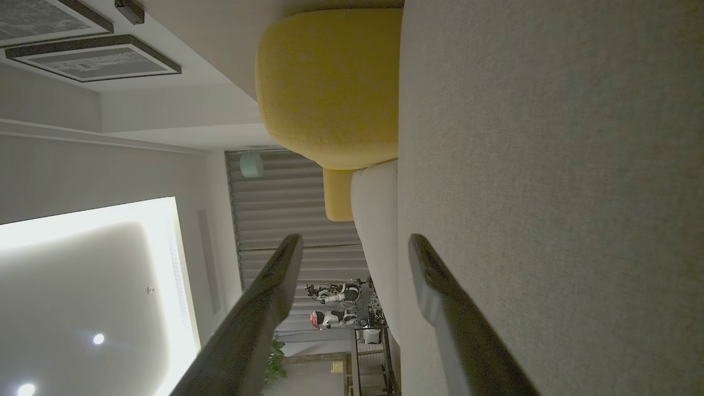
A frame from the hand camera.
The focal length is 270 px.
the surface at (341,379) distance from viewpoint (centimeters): 333.0
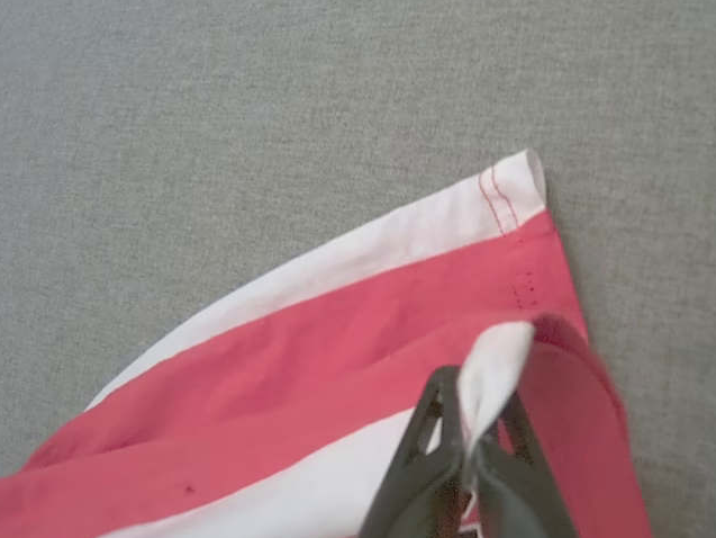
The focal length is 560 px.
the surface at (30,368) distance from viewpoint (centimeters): 29.7
